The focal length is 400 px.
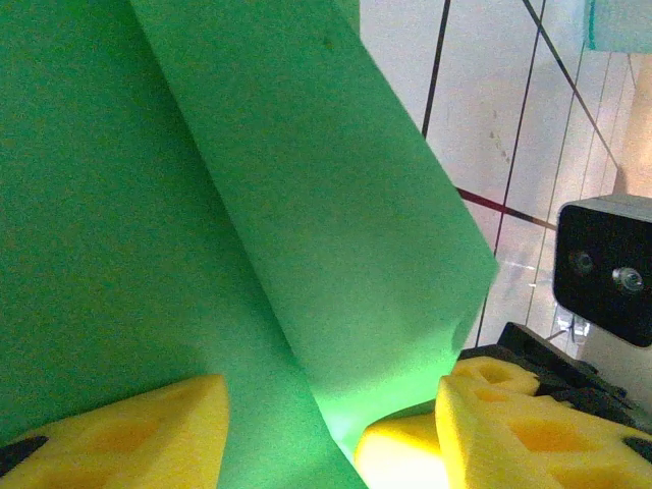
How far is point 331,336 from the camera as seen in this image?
0.333 feet

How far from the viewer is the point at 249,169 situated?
83 millimetres

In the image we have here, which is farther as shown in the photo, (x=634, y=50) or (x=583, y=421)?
(x=634, y=50)

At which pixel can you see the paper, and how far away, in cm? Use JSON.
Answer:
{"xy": [255, 204], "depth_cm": 8.6}

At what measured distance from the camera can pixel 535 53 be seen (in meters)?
0.218

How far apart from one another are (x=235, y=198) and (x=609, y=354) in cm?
14.4

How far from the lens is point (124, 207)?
0.243 ft

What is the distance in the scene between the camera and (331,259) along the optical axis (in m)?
0.092

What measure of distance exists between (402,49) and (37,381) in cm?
12.9

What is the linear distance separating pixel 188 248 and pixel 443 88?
116 millimetres

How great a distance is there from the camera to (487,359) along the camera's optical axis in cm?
14.6

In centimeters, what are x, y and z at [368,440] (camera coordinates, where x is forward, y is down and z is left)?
(11.5, 5.6, -1.3)

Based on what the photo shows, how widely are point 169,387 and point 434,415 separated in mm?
76

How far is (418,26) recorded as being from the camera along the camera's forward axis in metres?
0.133

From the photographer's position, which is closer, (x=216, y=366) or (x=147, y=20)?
(x=147, y=20)

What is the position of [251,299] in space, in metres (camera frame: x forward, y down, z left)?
(0.100, 0.013, 0.018)

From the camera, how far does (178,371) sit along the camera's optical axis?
88 mm
